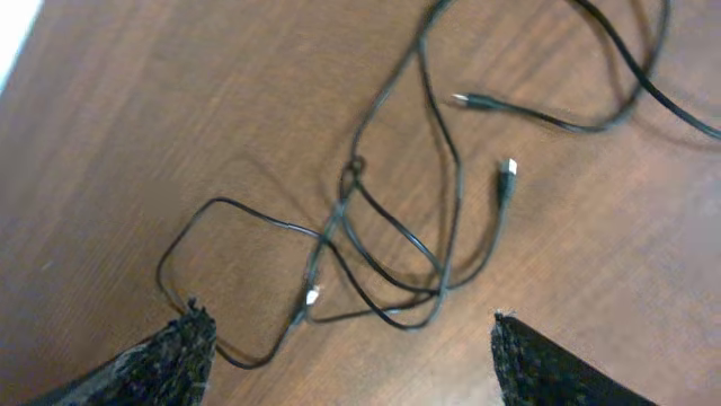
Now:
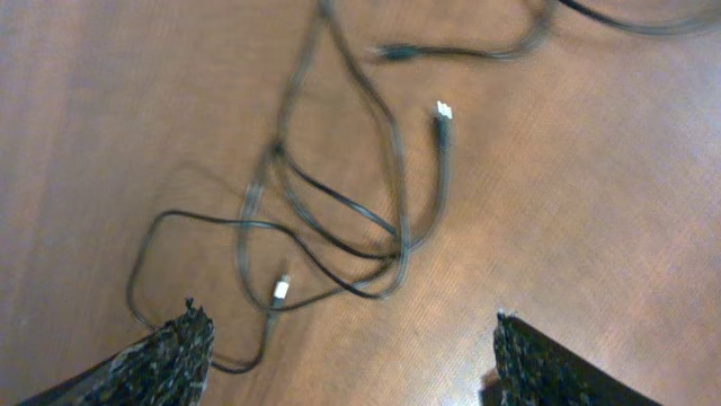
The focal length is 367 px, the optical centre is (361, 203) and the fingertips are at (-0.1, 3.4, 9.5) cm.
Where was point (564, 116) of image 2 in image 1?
[627, 200]
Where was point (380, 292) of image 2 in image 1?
[407, 324]
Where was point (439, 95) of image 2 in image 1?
[510, 151]
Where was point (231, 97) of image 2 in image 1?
[305, 105]
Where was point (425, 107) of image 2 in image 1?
[494, 159]
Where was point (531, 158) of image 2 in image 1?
[585, 232]
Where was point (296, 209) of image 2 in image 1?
[343, 224]
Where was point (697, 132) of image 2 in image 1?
out of view
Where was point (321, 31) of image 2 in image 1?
[409, 65]
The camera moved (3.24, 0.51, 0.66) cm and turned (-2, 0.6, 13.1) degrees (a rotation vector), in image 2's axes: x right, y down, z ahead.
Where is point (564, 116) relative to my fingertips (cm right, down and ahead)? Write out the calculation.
Same point in image 1: (627, 200)
Lens distortion: small
Without the rotation = (627, 200) rotated by (2, -0.6, -13.1) degrees = (613, 128)
Disparity in x = 613 - 564 = 49 px
Pixels from centre = 613 - 361 = 252 px
Depth = (focal length * move right - pixels from centre * move ahead) / disparity = (367 * 3.24 - 252 * 0.66) / 49 = (1189.08 - 166.32) / 49 = 1022.76 / 49 = 20.9 cm
Right of the camera = (x - centre x) * depth / focal length = (564 - 361) * 20.9 / 367 = 11.6 cm
Down from the camera = (y - centre y) * depth / focal length = (116 - 203) * 20.9 / 367 = -5.0 cm
From the fingertips = (right, down, depth) - fingertips = (11.6, -5.0, 20.9) - (-0.1, 3.4, 9.5) = (11.7, -8.4, 11.4) cm
If I closed now, would that point be between the fingertips? no
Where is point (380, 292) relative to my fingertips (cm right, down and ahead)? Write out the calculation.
Same point in image 1: (407, 324)
Lens distortion: small
Without the rotation = (407, 324) rotated by (2, -0.6, -13.1) degrees = (427, 297)
Disparity in x = 427 - 380 = 47 px
Pixels from centre = 427 - 361 = 66 px
Depth = (focal length * move right - pixels from centre * move ahead) / disparity = (367 * 3.24 - 66 * 0.66) / 47 = (1189.08 - 43.56) / 47 = 1145.52 / 47 = 24.4 cm
Right of the camera = (x - centre x) * depth / focal length = (380 - 361) * 24.4 / 367 = 1.3 cm
Down from the camera = (y - centre y) * depth / focal length = (292 - 203) * 24.4 / 367 = 5.9 cm
From the fingertips = (right, down, depth) - fingertips = (1.3, 5.9, 24.4) - (-0.1, 3.4, 9.5) = (1.4, 2.5, 14.9) cm
If I closed now, would that point be between the fingertips? no
